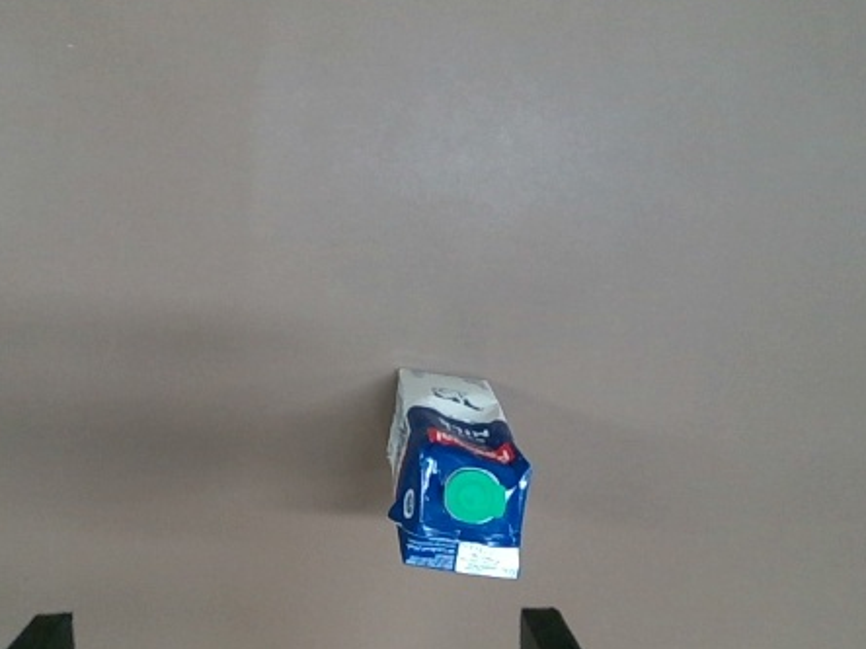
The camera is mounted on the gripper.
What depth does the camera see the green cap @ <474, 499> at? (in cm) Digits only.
43.8
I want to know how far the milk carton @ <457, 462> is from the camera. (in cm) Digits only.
45.2
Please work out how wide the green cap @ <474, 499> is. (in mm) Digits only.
35
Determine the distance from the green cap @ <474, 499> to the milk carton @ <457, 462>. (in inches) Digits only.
1.0
